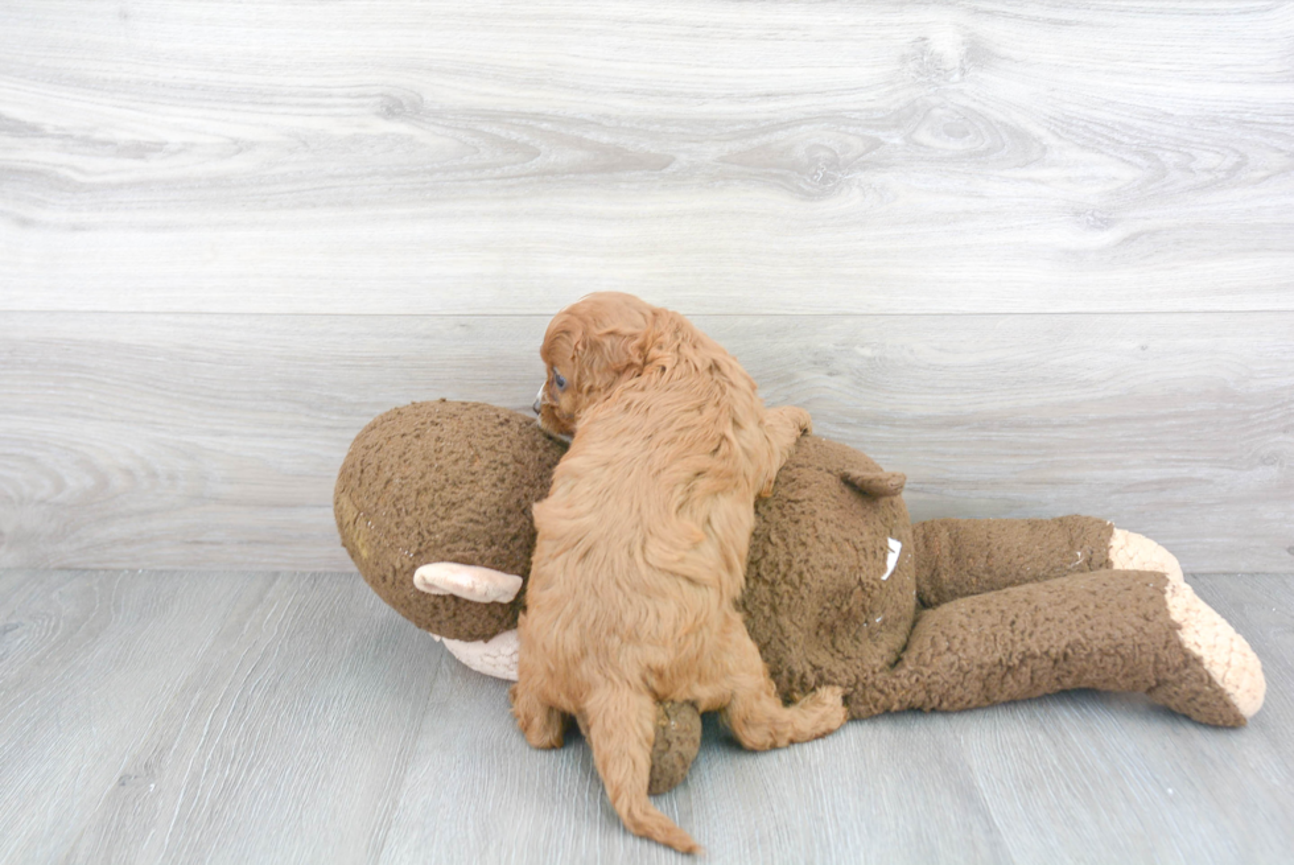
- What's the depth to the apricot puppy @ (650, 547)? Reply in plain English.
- Close to 0.601 m.
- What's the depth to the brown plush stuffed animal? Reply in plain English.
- Close to 0.666 m.
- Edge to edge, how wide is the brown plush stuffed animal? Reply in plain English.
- Close to 0.228 m.
